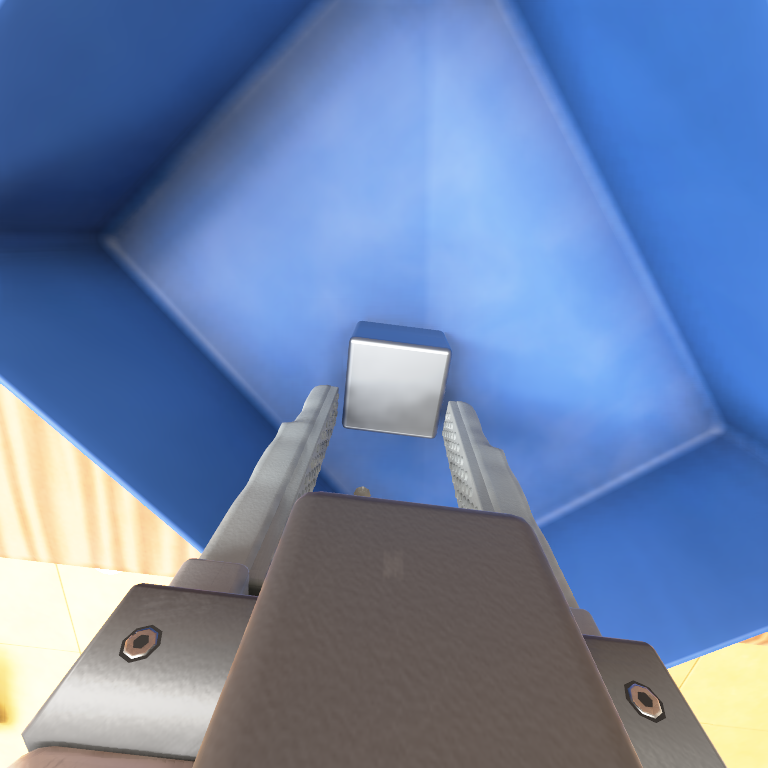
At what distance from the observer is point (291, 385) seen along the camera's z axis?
222 mm

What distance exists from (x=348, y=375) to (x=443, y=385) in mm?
45

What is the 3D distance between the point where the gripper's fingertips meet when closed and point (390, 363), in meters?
0.022

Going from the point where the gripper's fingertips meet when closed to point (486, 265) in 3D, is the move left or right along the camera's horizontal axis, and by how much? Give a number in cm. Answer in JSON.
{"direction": "right", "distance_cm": 4.9}

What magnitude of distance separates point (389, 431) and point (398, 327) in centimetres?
5.4

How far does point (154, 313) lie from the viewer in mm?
198

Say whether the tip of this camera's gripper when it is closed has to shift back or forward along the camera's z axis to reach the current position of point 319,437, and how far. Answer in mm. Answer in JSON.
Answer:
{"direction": "back", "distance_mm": 44}

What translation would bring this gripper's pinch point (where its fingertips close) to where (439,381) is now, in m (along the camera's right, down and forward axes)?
(0.022, -0.013, 0.008)

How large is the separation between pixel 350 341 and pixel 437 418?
5.6 centimetres

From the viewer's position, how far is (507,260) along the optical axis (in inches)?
7.57

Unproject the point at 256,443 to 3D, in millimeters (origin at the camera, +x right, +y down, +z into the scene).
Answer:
(-69, 32, 205)

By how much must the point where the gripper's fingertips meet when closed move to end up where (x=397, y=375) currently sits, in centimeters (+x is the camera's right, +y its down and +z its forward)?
(0.3, -1.6, 0.7)

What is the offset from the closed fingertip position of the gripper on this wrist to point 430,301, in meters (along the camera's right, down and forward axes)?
(0.021, -0.056, 0.033)

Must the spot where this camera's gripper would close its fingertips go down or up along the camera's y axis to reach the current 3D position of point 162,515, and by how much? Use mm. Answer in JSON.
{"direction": "down", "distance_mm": 36}

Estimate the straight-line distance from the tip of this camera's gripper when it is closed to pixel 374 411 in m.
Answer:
0.017

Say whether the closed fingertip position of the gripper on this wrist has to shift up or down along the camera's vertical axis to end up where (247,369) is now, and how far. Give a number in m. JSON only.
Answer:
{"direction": "up", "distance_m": 0.020}

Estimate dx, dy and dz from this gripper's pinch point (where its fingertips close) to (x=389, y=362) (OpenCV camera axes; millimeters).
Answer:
(-1, -22, 5)

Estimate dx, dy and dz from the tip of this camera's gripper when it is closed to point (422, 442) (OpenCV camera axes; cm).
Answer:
(2.0, 2.4, 6.5)

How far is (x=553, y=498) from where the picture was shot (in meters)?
0.244

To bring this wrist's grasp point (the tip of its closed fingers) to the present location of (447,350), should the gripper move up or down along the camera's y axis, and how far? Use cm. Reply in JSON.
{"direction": "up", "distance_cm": 2.7}
